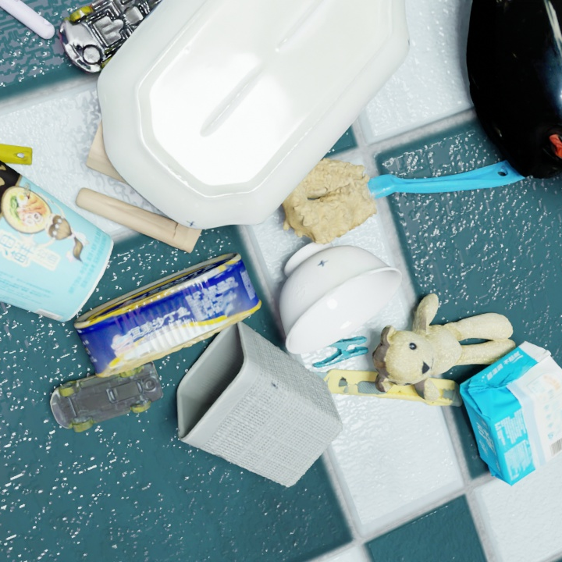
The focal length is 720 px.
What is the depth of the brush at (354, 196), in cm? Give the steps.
Opposite edges: (292, 229), (504, 160)
Physical size across the line of sight ~ 20.0 cm
Apparent size = sqrt((504 - 292)**2 + (229 - 160)**2) = 223 px
Depth = focal length * physical size / apparent size = 720 * 20.0 / 223 = 64.6 cm
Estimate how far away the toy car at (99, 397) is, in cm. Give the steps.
Opposite edges: (52, 414), (159, 379)
Physical size across the line of sight ~ 9.6 cm
Apparent size = sqrt((159 - 52)**2 + (414 - 379)**2) = 113 px
Depth = focal length * physical size / apparent size = 720 * 9.6 / 113 = 61.2 cm
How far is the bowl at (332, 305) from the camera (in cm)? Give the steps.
Opposite edges: (282, 287), (399, 287)
Physical size across the line of sight ~ 10.2 cm
Apparent size = 399 - 282 = 117 px
Depth = focal length * physical size / apparent size = 720 * 10.2 / 117 = 62.8 cm
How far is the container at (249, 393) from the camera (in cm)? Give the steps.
Opposite edges: (190, 367), (318, 458)
Physical size across the line of sight ~ 13.5 cm
Apparent size = sqrt((318 - 190)**2 + (458 - 367)**2) = 157 px
Depth = focal length * physical size / apparent size = 720 * 13.5 / 157 = 61.9 cm
